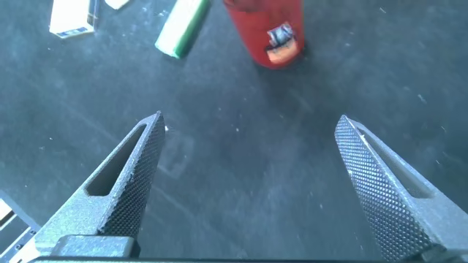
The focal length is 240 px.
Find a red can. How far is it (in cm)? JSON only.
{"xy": [267, 19], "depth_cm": 16.7}
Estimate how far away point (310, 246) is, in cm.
19.6
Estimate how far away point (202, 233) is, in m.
0.227
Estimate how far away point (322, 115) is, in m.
0.214
